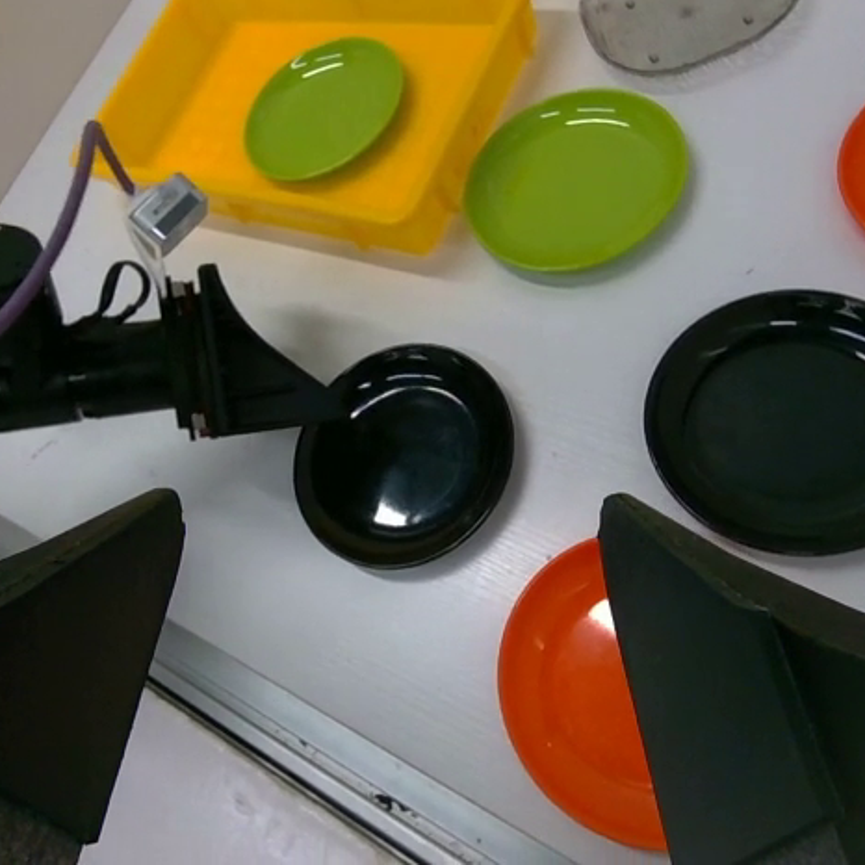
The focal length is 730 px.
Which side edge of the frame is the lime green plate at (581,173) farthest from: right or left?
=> left
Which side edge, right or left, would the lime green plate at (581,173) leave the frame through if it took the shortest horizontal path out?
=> right
